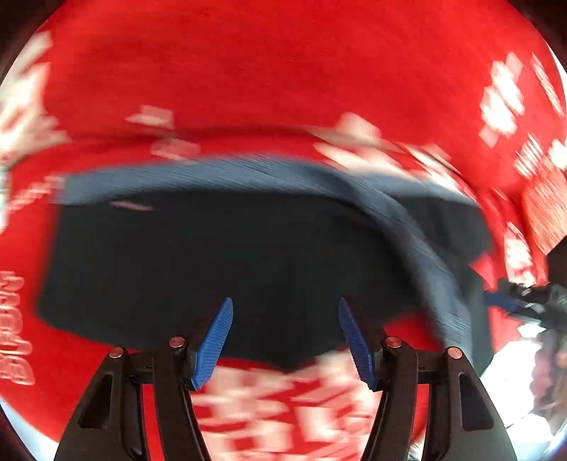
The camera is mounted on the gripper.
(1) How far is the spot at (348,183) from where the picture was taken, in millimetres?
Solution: 232 millimeters
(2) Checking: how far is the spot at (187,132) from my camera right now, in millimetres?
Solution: 211 millimeters
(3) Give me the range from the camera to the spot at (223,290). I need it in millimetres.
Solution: 176 millimeters
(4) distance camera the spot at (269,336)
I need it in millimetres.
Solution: 174 millimeters
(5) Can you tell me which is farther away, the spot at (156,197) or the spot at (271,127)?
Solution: the spot at (271,127)
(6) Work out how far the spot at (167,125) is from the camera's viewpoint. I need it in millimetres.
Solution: 193 millimeters
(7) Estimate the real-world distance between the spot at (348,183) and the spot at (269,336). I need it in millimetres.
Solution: 176 millimeters
